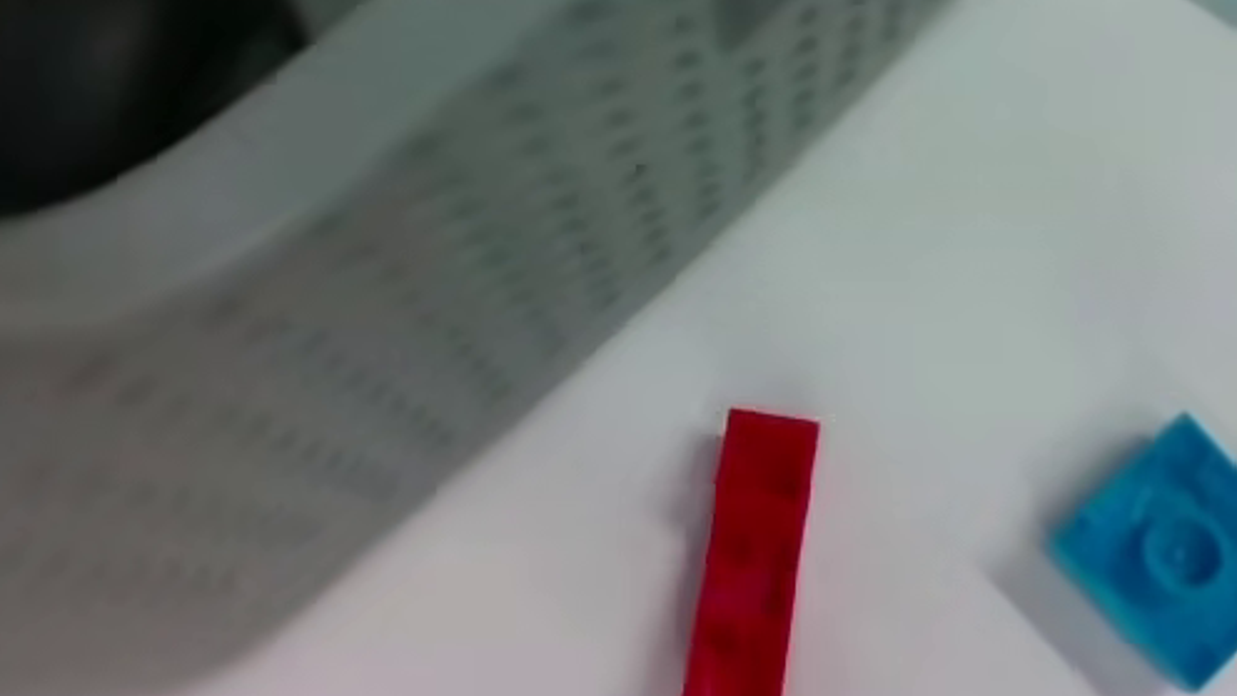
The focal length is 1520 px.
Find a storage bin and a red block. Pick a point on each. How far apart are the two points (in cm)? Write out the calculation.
Storage bin: pixel (233, 360), depth ≈ 14.4 cm
Red block: pixel (769, 450), depth ≈ 25.3 cm
Difference in the image plane ≈ 6.1 cm
Depth difference = 25.3 - 14.4 = 10.9 cm
Distance = sqrt(difference in the image plane^2 + depth difference^2) = sqrt(6.1^2 + 10.9^2) = 12.5 cm
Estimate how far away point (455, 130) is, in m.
0.14
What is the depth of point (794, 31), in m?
0.20
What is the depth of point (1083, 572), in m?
0.25
